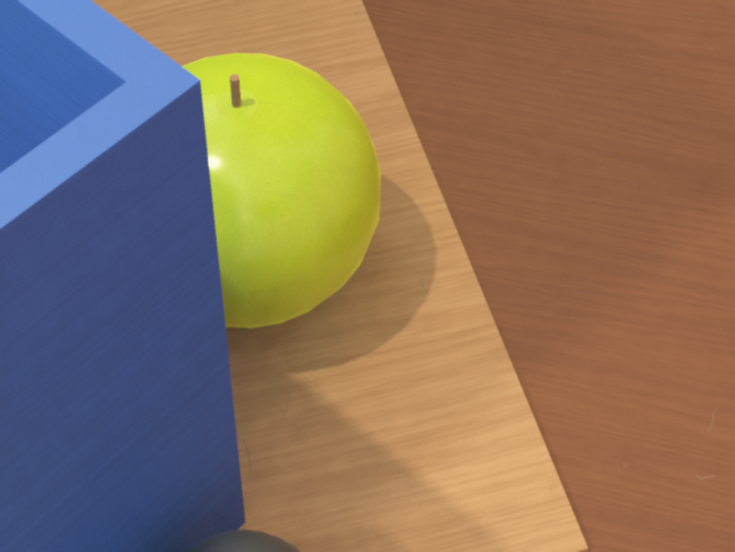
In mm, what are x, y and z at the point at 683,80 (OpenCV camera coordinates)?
(100, -62, 589)

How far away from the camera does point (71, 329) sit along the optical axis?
14.60 inches

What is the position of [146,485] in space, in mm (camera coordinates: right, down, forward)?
(-52, 49, 435)

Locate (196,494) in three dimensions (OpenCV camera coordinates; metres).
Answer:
(-0.042, 0.054, 0.458)

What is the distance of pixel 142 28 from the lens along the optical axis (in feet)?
1.966

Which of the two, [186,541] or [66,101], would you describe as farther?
[186,541]

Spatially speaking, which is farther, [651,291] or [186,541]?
[651,291]

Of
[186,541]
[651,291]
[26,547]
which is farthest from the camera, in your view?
[651,291]

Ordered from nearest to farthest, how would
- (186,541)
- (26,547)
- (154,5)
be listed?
(26,547) < (186,541) < (154,5)

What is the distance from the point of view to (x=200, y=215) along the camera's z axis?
1.259ft

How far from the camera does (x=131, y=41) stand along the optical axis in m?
0.361

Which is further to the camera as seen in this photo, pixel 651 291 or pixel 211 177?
pixel 651 291

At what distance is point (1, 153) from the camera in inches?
16.74

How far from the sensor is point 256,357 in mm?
523

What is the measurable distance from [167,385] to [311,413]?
0.334ft

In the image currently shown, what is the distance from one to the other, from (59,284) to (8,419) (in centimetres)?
3.3

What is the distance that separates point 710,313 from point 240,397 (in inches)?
5.39

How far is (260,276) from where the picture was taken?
19.10 inches

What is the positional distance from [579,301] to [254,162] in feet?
0.372

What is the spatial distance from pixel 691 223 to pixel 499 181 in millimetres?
59

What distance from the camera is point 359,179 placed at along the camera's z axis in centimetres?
49.4

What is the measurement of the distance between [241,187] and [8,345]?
0.130 meters

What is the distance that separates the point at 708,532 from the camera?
492 millimetres
